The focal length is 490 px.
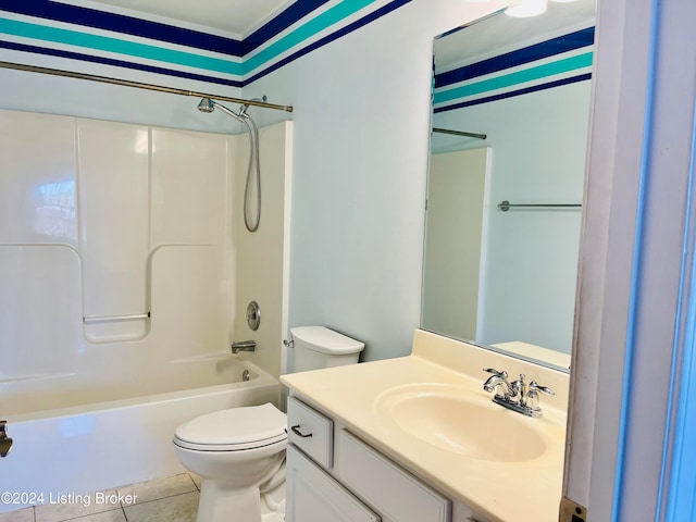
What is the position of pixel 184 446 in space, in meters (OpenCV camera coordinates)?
(-0.62, 0.70, 1.83)

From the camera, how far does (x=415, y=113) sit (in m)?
1.76

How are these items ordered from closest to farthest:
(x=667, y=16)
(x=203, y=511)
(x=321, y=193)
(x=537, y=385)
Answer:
(x=667, y=16) → (x=537, y=385) → (x=203, y=511) → (x=321, y=193)

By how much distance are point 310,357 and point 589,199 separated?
65.1 inches

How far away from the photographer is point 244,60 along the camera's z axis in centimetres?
319

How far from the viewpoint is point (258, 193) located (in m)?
2.88

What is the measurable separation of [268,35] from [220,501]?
244cm

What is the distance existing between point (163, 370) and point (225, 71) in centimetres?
197

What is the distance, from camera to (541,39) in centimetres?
141

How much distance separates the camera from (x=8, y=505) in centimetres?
209

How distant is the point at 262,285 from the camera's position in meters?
2.87

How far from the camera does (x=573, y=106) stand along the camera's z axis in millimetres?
1307

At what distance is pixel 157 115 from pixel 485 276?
236cm

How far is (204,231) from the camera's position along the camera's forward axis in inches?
123

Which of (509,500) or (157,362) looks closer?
(509,500)

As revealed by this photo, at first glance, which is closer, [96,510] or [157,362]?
[96,510]

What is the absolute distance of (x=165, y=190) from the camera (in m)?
2.99

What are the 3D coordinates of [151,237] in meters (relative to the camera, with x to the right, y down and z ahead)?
(-1.21, -0.14, 2.98)

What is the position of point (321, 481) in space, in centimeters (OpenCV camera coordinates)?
(-7, 60, 132)

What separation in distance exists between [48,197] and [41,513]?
5.27ft

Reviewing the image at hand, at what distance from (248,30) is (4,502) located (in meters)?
2.79

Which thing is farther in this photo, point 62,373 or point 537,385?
point 62,373

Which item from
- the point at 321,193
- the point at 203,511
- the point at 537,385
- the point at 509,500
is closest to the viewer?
the point at 509,500
